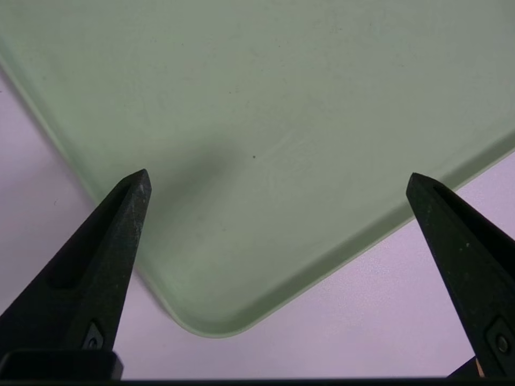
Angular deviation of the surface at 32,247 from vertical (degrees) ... 90
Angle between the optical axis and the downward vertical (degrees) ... 16
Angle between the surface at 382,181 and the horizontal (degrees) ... 0
